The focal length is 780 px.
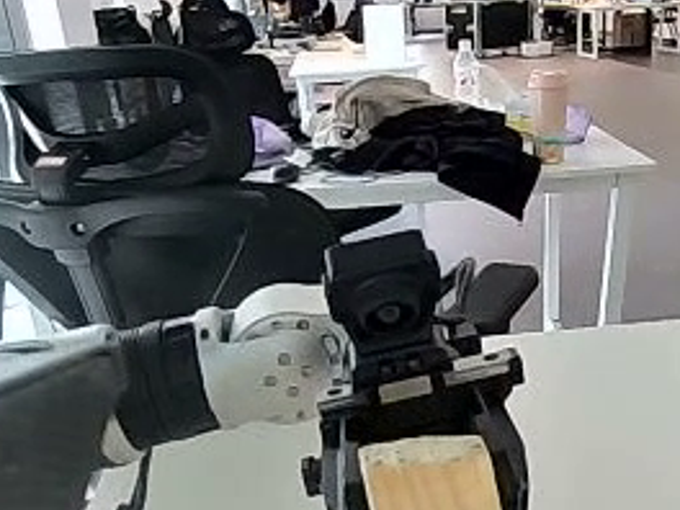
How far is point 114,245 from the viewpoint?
948 mm

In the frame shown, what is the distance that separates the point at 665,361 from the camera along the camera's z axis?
2.362ft

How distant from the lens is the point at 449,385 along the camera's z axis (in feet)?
0.979

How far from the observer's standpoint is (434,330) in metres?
0.313

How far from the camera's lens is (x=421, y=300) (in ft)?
1.006

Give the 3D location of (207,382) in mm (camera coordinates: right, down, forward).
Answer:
(-60, 59, 371)

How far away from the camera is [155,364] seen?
0.374 meters

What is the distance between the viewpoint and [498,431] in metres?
0.281

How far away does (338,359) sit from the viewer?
0.365 meters

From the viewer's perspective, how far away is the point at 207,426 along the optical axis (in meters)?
0.381
